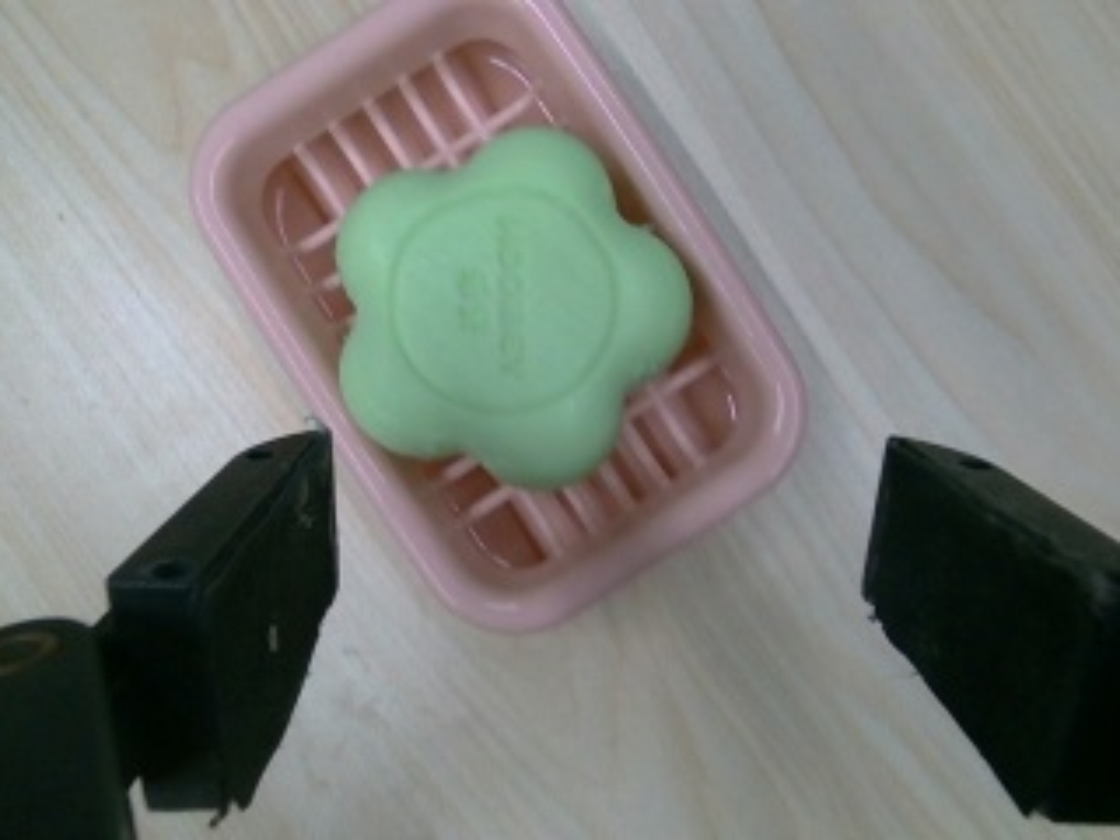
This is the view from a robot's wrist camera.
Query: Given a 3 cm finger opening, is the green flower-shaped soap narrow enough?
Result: Nope.
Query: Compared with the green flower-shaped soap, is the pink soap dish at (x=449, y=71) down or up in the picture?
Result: Up.
